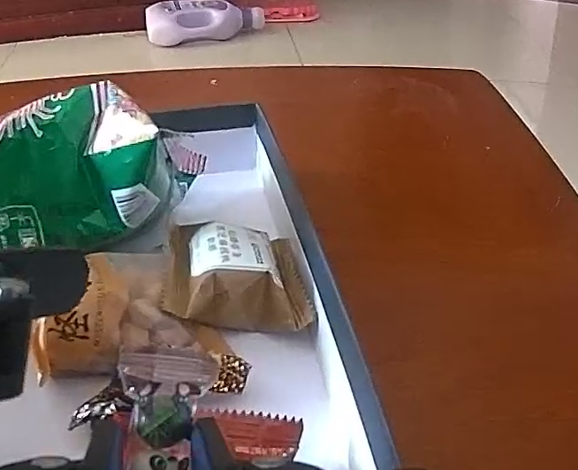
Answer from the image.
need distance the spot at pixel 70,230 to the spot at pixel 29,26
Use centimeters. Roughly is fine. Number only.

178

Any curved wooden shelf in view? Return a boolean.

false

